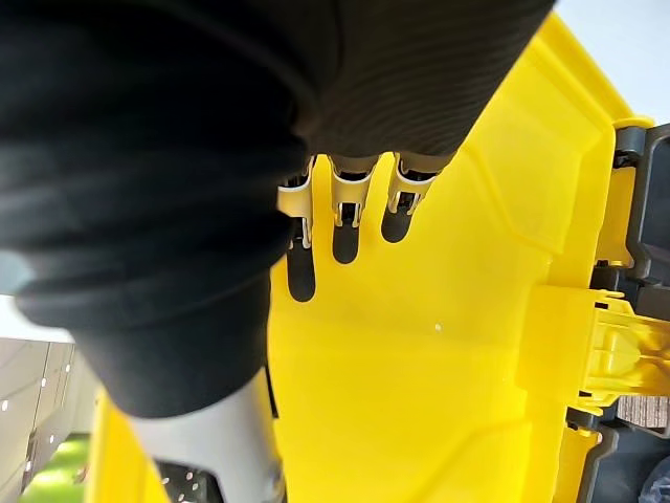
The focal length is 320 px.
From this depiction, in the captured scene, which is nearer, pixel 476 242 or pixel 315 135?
pixel 315 135

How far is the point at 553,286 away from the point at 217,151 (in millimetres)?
282

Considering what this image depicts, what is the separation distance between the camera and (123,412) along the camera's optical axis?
0.200 ft

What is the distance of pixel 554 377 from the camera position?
0.775ft

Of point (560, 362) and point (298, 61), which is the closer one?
point (298, 61)

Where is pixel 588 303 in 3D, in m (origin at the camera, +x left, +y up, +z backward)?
(-0.190, -0.028, -0.227)

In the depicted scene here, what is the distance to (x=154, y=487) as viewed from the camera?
147 mm

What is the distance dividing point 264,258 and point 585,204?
0.315m

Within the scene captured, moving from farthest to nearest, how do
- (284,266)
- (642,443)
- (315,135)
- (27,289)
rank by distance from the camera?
1. (642,443)
2. (284,266)
3. (315,135)
4. (27,289)

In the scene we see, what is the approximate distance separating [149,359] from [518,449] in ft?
1.010

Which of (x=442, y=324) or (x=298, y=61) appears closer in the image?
(x=298, y=61)

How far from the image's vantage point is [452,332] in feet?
0.755

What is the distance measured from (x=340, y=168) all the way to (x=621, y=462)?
319 millimetres

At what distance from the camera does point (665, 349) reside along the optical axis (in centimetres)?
23.6

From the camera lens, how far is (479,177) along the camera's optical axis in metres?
0.230

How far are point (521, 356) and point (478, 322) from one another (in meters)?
0.058

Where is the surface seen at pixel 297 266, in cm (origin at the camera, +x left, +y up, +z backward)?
(1.4, -0.1, -16.0)

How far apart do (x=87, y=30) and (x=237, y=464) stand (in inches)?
2.98

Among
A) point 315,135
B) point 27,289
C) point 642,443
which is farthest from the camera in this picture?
point 642,443

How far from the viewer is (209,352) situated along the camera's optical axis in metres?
0.058

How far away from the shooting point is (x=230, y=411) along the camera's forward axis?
64 mm

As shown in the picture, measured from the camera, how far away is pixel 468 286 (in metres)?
0.230

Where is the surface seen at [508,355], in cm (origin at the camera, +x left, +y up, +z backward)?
(-14.8, -7.4, -25.5)
